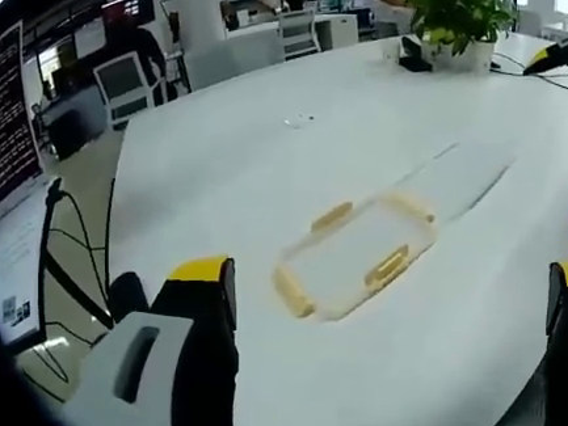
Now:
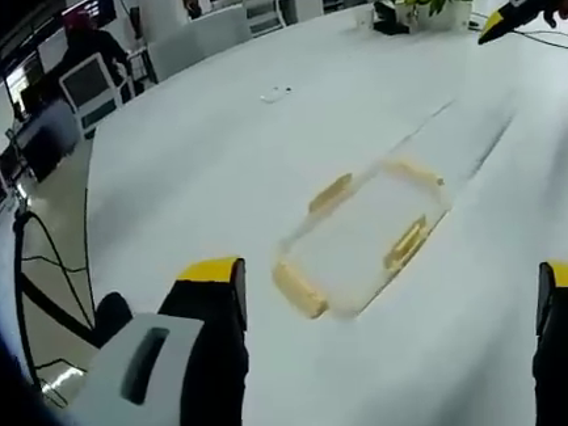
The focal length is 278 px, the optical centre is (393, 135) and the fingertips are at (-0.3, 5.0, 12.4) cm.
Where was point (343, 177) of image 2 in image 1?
[344, 204]
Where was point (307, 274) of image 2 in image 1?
[300, 280]
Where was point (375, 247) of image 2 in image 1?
[363, 266]
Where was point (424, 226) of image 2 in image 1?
[406, 254]
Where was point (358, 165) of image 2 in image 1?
[360, 195]
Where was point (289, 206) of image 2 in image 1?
[293, 223]
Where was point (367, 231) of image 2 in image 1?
[358, 252]
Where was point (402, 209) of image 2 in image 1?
[391, 238]
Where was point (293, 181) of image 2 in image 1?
[301, 202]
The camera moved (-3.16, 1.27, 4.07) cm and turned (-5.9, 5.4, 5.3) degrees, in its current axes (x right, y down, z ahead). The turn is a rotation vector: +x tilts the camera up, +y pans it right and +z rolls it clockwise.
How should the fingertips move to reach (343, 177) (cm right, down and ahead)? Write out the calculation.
Same point in image 1: (344, 204)
Lens distortion: small
With the camera's turn undone = (344, 204) rotated by (5.9, -5.4, -5.3) degrees = (323, 181)
Shift in x = 323 - 343 = -20 px
Pixels from centre = 323 - 393 = -70 px
Depth = (focal length * move right - pixels from centre * move ahead) / shift = (278 * (-3.16) - (-70) * 4.07) / (-20) = (-878.48 - (-284.9)) / (-20) = -593.58 / (-20) = 29.7 cm
Right of the camera ≈ -5.5 cm
Down from the camera ≈ 4.6 cm
Offset = (right, down, depth) - fingertips = (-5.5, 4.6, 29.7) - (-0.3, 5.0, 12.4) = (-5.2, -0.4, 17.3) cm
Between the fingers? no
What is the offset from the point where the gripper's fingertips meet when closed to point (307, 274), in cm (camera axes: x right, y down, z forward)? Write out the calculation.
Same point in image 1: (300, 280)
Lens distortion: too large to triangulate
Depth ≈ 22.8 cm
Right of the camera ≈ -8.1 cm
Down from the camera ≈ 13.0 cm
Offset = (right, down, depth) - fingertips = (-8.1, 13.0, 22.8) - (-0.3, 5.0, 12.4) = (-7.8, 8.0, 10.4) cm
Between the fingers? no
